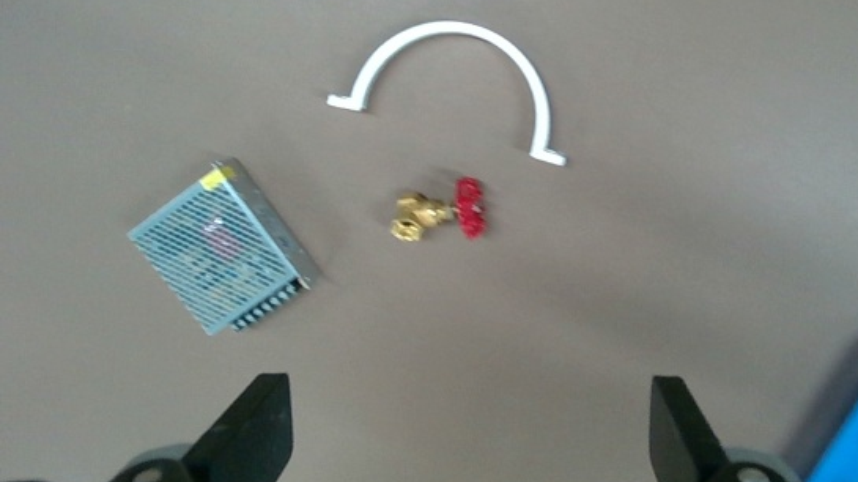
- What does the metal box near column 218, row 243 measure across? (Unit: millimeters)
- 108 millimeters
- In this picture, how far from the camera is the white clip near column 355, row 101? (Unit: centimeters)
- 50.0 centimeters
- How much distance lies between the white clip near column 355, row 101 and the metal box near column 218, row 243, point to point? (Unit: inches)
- 6.5 inches
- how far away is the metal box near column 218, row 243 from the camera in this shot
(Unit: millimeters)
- 508 millimeters
